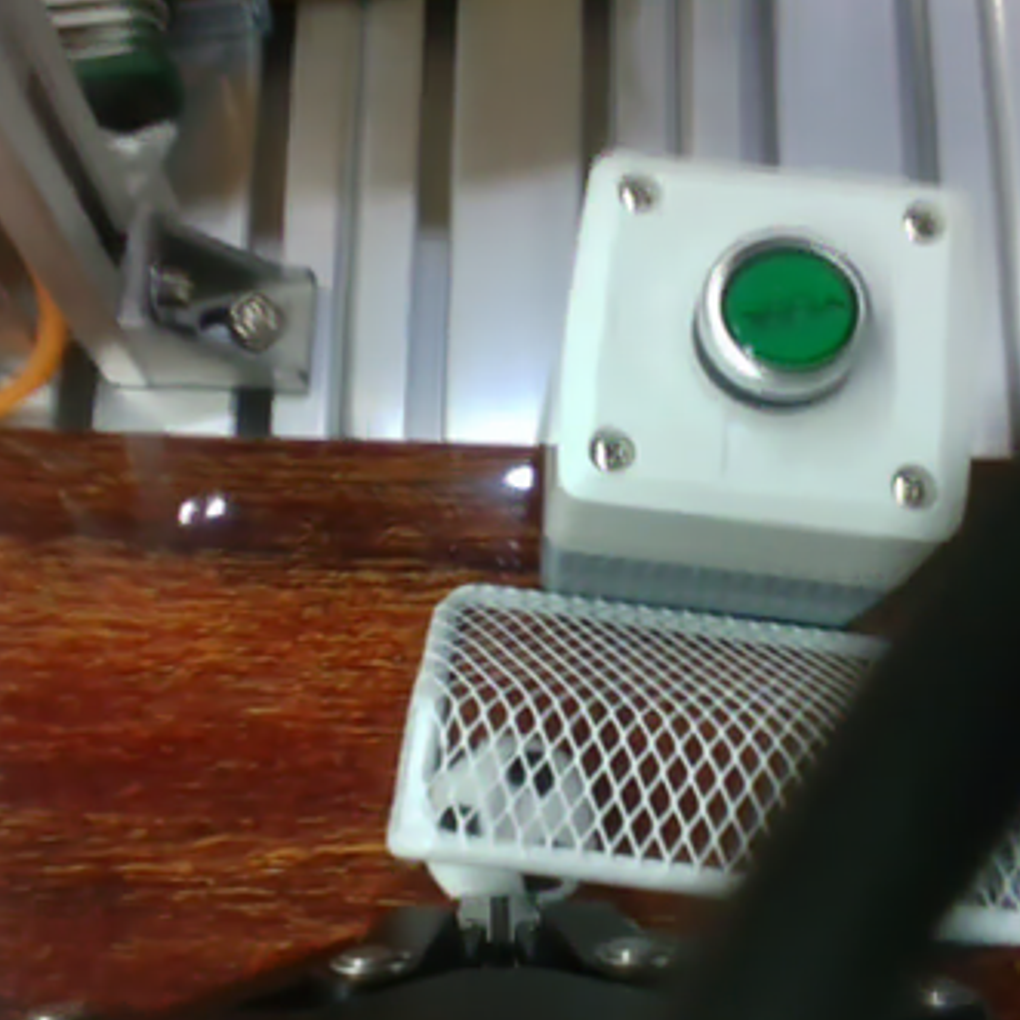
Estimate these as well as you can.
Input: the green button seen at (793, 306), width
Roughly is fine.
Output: Around 0.02 m across.
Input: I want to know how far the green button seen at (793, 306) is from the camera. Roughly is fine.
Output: 0.24 m, roughly.
